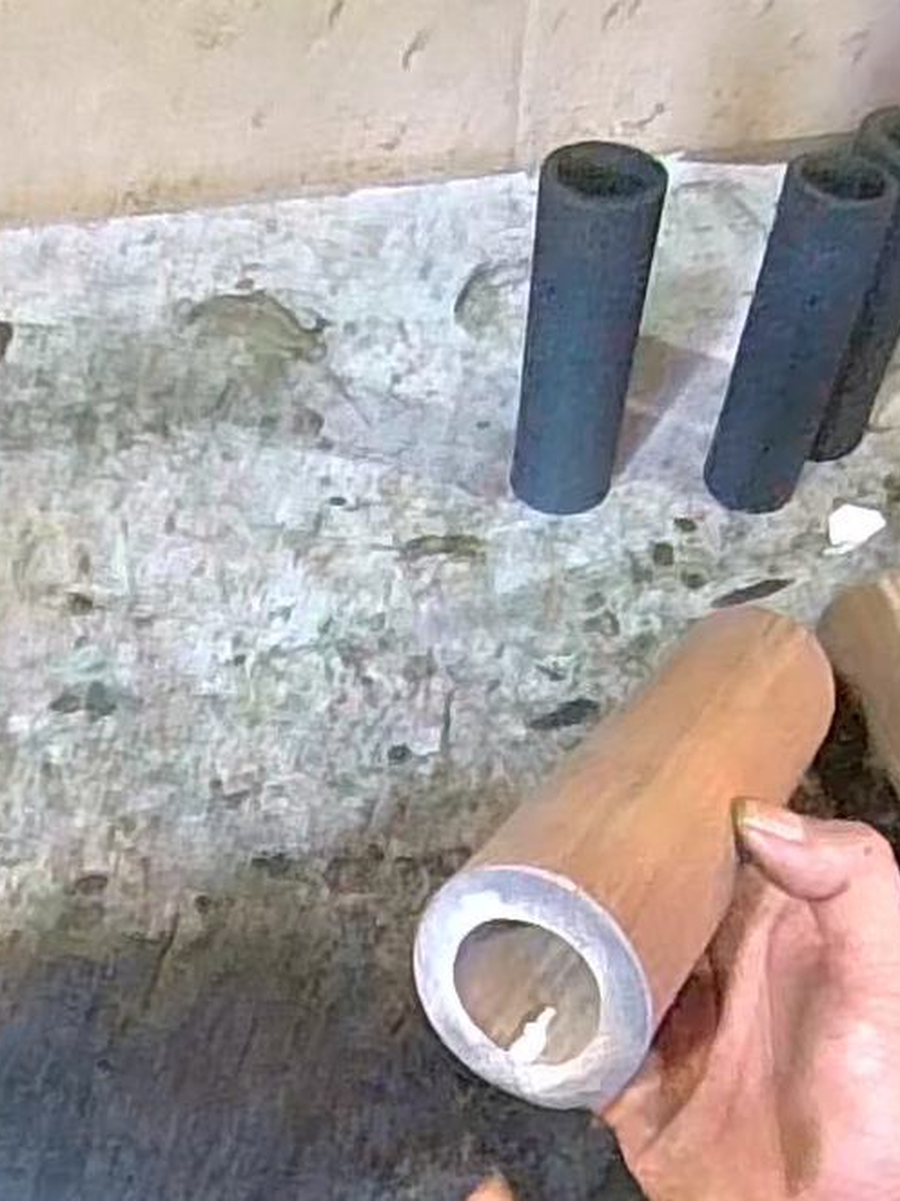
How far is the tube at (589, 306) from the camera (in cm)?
57.6
